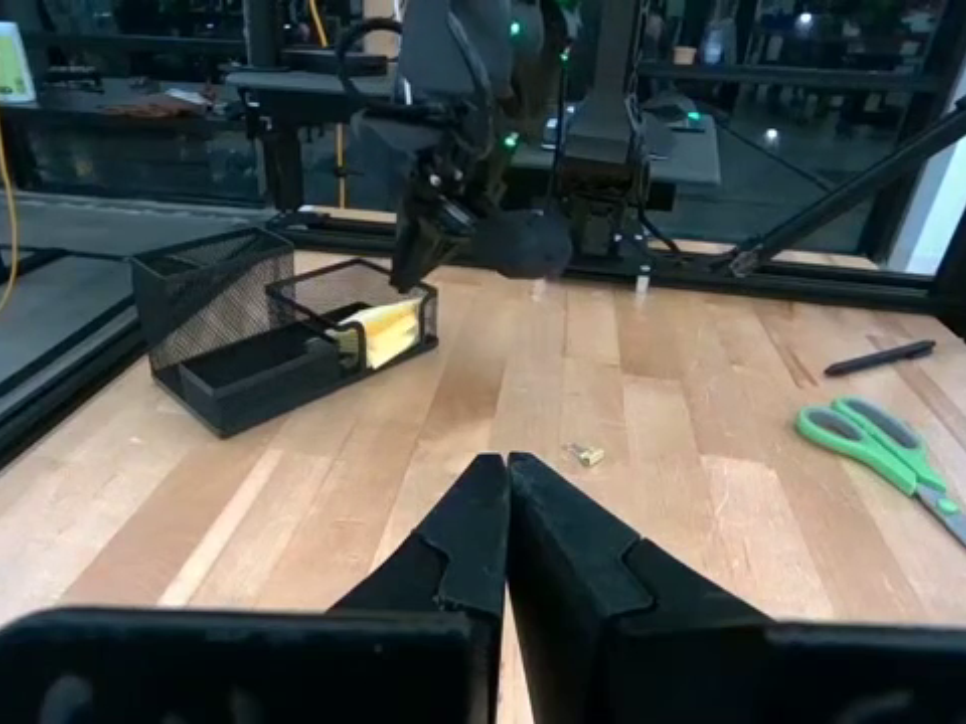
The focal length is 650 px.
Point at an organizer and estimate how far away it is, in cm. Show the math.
Location: (240, 318)
Edge pixels: (267, 230), (311, 399)
Apparent size = sqrt((311 - 267)**2 + (399 - 230)**2) = 175 px
True size ~ 13.7 cm
Distance from the camera = focal length * true size / apparent size = 650 * 13.7 / 175 = 50.9 cm
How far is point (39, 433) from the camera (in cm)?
42.7
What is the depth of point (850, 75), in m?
3.23
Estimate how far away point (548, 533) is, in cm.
7.5
